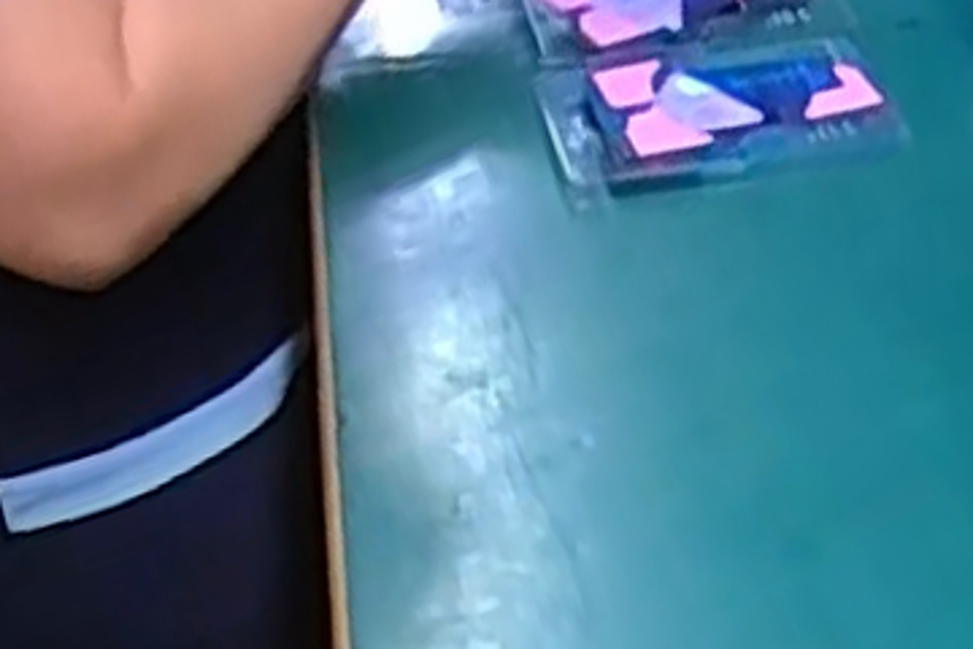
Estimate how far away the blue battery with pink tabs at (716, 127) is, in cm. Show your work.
Opposite edges: (547, 136), (887, 94)
True size ≈ 13.0 cm
Size in the image = √((887 - 547)² + (136 - 94)²) = 343 px
Focal length ≈ 1760 px
Depth = focal length · true size / size in the image = 1760 · 13.0 / 343 = 66.7 cm
